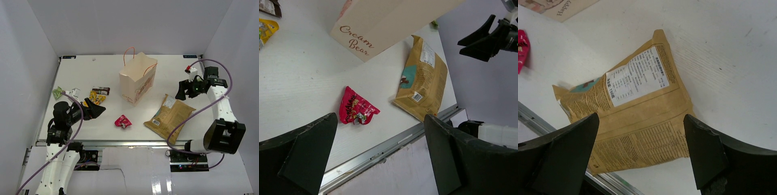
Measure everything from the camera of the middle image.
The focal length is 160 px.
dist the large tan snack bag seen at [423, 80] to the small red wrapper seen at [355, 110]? about 23.1 cm
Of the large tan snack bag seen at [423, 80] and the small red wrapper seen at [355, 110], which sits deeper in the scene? the large tan snack bag
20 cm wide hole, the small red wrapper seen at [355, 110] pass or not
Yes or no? yes
